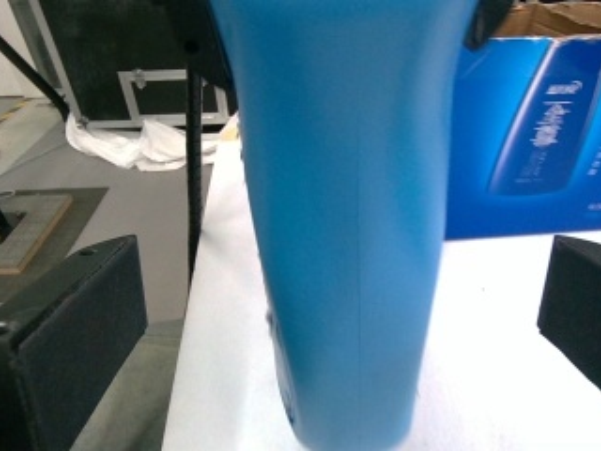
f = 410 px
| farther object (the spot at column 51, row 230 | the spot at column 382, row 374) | spot at column 51, row 230 |
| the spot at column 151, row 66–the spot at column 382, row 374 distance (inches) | 83.0 |
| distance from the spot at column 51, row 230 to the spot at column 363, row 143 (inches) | 66.1 |
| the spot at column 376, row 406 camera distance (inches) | 3.8 |
